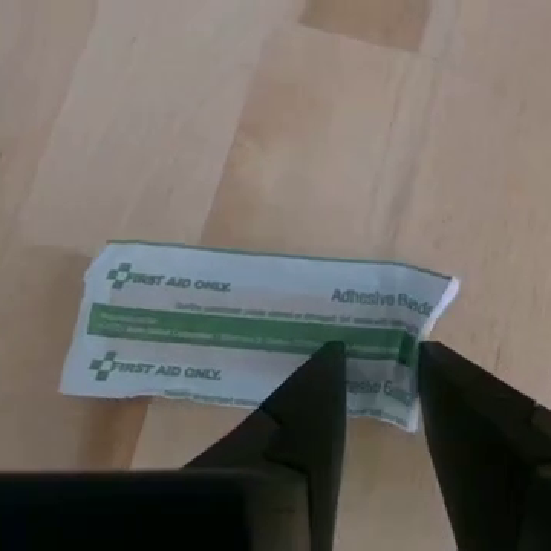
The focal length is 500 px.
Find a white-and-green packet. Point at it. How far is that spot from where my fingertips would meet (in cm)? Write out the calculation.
Where the fingertips would meet: at (385, 361), depth: about 10.9 cm
White-and-green packet: at (204, 320), depth: about 8.4 cm
Ahead = object depth - fingertip depth = 8.4 - 10.9 = -2.5 cm
Right of the fingertips: about -3.3 cm
Down from the fingertips: about -1.1 cm
Total distance = sqrt(ahead^2 + right^2 + down^2) = sqrt((-2.5)^2 + (-3.3)^2 + (-1.1)^2) = 4.3 cm
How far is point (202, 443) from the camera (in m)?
0.084
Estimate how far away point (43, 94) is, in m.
0.088
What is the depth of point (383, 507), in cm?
8.3
